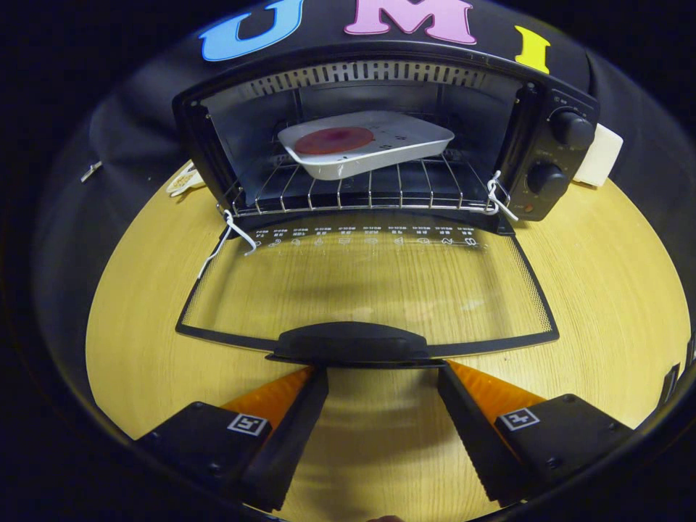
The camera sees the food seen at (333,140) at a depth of 20 cm.
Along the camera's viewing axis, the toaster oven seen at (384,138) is 19 cm out.
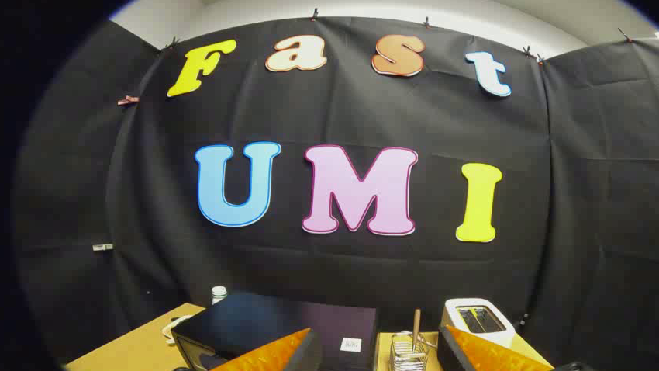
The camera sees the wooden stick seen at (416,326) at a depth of 47 cm.
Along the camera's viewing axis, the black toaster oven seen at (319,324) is 37 cm out.
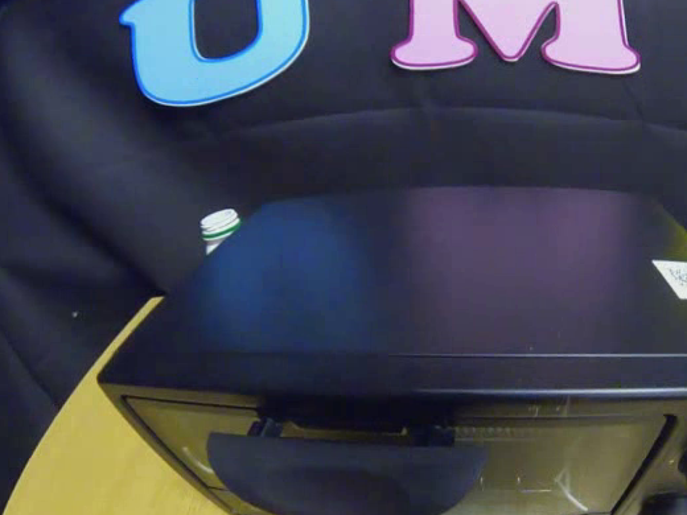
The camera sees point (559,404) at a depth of 12 cm.
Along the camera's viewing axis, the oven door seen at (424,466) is 13 cm out.
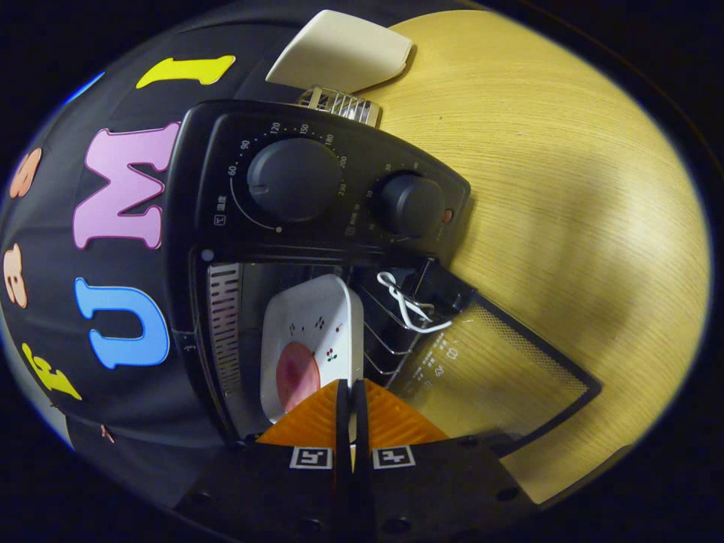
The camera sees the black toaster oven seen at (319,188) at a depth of 9 cm.
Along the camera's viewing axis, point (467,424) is 16 cm out.
